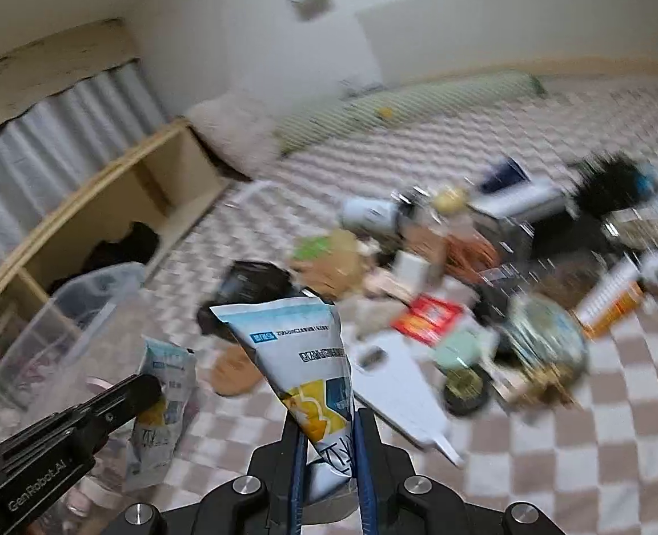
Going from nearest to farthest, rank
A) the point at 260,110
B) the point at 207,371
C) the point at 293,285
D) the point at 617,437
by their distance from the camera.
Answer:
the point at 617,437
the point at 207,371
the point at 293,285
the point at 260,110

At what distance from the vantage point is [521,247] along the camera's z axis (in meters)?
0.356

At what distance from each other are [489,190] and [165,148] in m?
1.034

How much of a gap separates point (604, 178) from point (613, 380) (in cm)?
33.1

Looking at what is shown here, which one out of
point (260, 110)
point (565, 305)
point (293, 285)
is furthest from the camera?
point (260, 110)

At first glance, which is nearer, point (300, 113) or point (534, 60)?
point (534, 60)

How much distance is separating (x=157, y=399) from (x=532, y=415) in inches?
11.72

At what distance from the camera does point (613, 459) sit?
18.3cm

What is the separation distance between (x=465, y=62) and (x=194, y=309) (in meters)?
1.126

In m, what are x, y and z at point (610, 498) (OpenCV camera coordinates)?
(0.220, 0.163, 0.160)

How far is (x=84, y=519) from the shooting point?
254 mm

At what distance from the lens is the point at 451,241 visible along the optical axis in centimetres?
44.8

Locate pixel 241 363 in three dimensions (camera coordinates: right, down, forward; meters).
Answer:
(-0.123, 0.133, 0.472)

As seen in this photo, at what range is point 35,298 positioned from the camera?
550mm

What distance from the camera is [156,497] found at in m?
0.323

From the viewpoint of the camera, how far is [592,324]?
28.8 cm

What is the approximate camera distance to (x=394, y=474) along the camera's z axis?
0.077 metres

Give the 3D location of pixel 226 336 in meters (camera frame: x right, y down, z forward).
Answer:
(-0.166, 0.108, 0.545)

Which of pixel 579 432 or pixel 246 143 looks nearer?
pixel 579 432

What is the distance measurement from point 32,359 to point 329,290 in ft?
1.598

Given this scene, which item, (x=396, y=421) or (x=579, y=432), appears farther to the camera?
(x=396, y=421)

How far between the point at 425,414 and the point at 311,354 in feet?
0.758

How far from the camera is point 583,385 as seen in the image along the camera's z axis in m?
0.251
